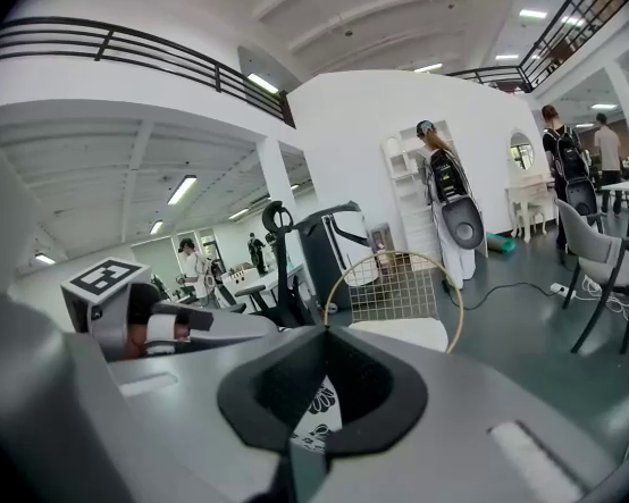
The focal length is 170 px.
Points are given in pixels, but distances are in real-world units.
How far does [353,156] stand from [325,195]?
799 millimetres

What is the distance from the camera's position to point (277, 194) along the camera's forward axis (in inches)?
85.93

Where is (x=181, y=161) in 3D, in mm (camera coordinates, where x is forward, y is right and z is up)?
(2175, -2142, 1387)

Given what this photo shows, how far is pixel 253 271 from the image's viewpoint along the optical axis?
15.671 ft

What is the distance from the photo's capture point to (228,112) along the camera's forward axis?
160.7 centimetres

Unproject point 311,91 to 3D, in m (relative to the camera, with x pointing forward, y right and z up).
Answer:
(2.414, -0.104, 2.898)

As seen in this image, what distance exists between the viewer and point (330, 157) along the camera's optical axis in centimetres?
259.5

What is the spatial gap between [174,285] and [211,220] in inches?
100.50

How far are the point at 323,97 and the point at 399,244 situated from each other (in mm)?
2838

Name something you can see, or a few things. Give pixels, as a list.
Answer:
- chair [400, 298]

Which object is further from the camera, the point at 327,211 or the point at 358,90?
the point at 358,90

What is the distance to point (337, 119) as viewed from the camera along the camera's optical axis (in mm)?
2355

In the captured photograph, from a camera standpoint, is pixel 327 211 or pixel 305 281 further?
pixel 305 281

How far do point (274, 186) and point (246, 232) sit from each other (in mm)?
4622

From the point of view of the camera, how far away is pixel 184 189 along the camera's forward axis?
8.131 feet

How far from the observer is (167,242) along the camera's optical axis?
490.9cm

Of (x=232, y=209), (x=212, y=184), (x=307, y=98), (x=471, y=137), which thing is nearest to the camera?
(x=471, y=137)

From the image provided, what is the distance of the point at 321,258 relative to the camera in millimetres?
1658
